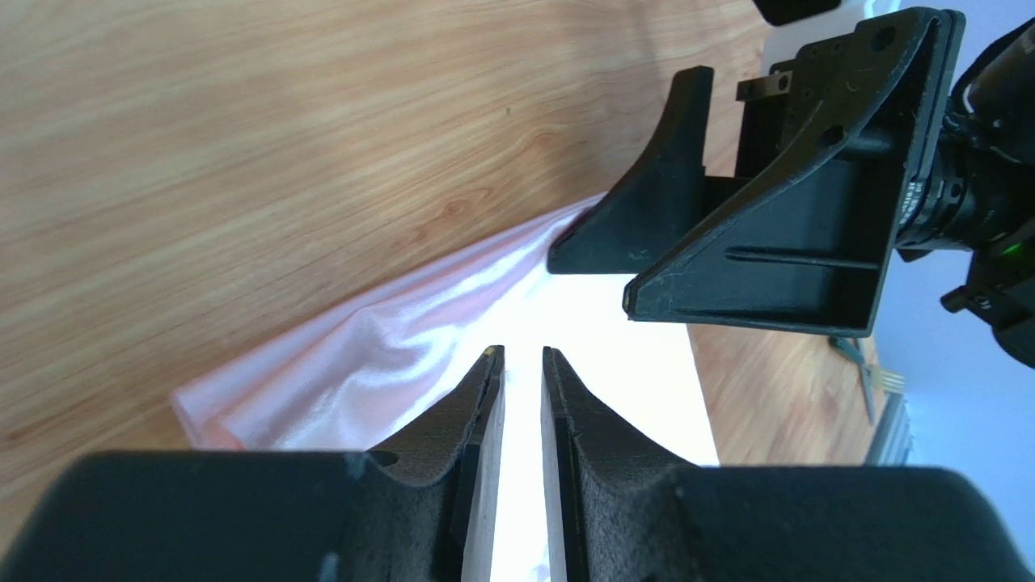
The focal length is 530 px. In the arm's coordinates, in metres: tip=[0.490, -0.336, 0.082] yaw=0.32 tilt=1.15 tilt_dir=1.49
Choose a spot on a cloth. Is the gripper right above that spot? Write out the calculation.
Cloth: at (332, 386)
Spot straight below the gripper: (411, 361)
Error right in the image ≈ -0.029 m
Error up in the image ≈ -0.009 m
Image right, in the arm's axes = (cos(yaw), sin(yaw)) = (cos(0.32), sin(0.32)) = (0.949, 0.315)
Image up, in the arm's axes = (-sin(yaw), cos(yaw)) = (-0.315, 0.949)
Move = error right × image right + error up × image up = -0.029 × (0.949, 0.315) + (-0.009) × (-0.315, 0.949) = (-0.025, -0.018) m
Goal = tip + move = (0.490, -0.336) + (-0.025, -0.018) = (0.465, -0.354) m
Length of the move = √((-0.025)² + (-0.018)²) = 0.031 m
Lined up (within 0.02 m)? 0.031 ≥ 0.02, so no
